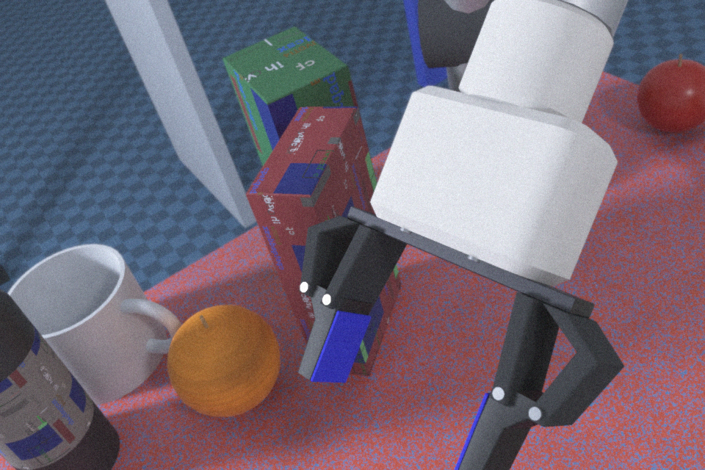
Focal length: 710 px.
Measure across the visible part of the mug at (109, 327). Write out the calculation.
True size ≈ 11.6 cm
Edge pixels: (52, 255), (148, 376)
Size in the image = √((148 − 52)² + (376 − 255)²) = 154 px
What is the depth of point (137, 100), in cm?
278.1
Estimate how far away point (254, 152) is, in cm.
231.9
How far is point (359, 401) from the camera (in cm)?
46.4
